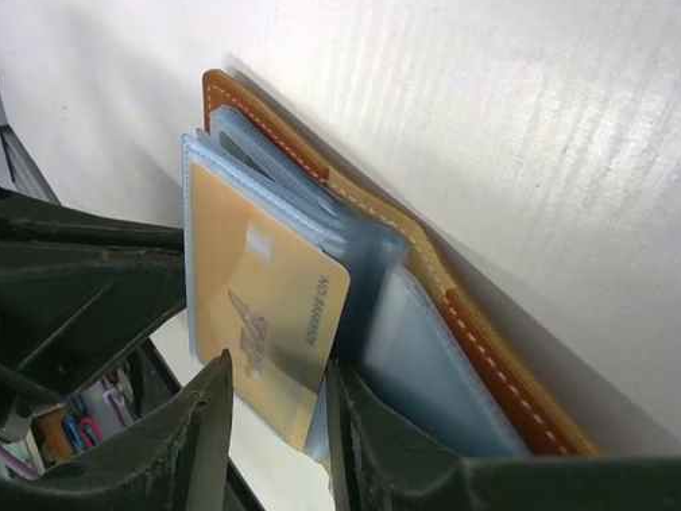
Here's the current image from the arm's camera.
**Question:** Dragging a cursor across the photo from the right edge to the left edge, which would it pass first, the wallet at (414, 335) or the tan-gold credit card at (267, 298)?
**Answer:** the wallet

**Question:** Nudge the wallet at (414, 335) a little rightward in the picture: are the tan-gold credit card at (267, 298) and the wallet at (414, 335) then closer together or further apart?
**Answer:** further apart

